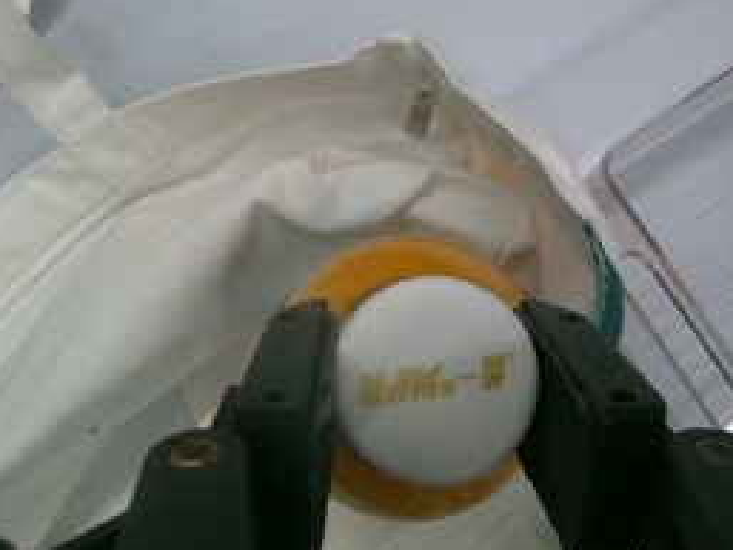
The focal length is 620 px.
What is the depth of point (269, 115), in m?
0.22
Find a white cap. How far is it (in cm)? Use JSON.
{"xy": [434, 349], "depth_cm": 8.9}
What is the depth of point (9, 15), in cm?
19.0
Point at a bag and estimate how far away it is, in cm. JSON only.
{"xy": [55, 346], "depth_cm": 19.0}
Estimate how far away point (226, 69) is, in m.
0.29
